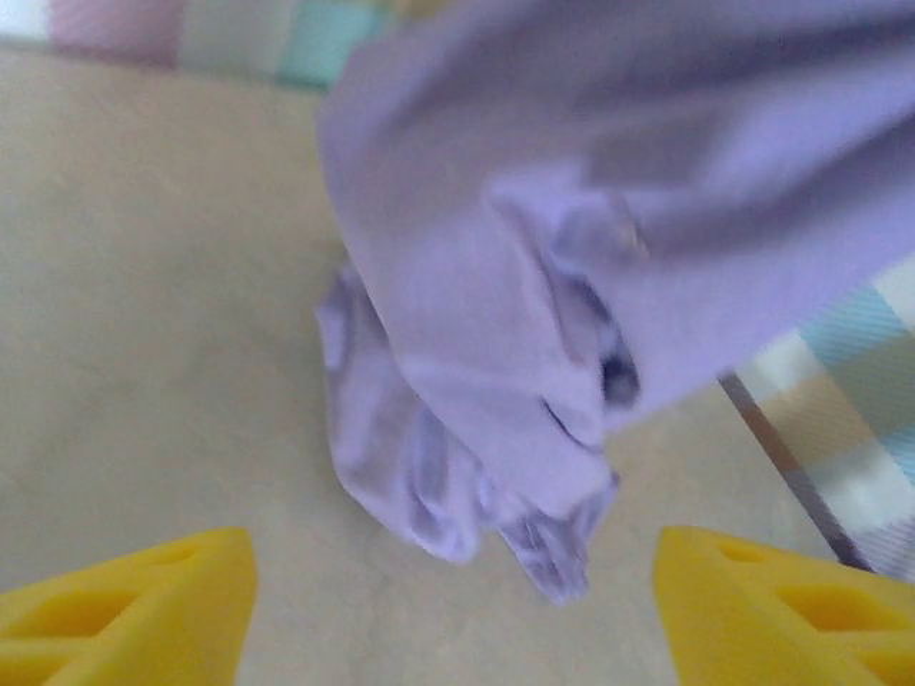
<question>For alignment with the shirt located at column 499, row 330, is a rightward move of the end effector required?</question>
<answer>yes</answer>
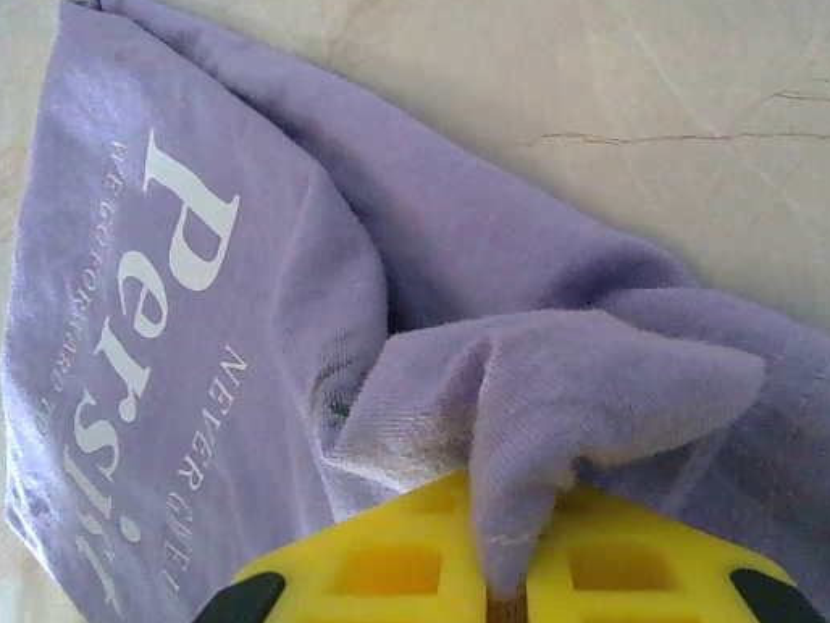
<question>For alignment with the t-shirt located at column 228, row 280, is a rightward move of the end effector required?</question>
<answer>no</answer>
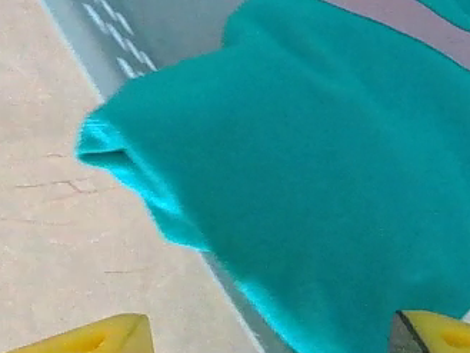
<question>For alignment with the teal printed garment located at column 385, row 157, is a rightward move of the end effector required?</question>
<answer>yes</answer>
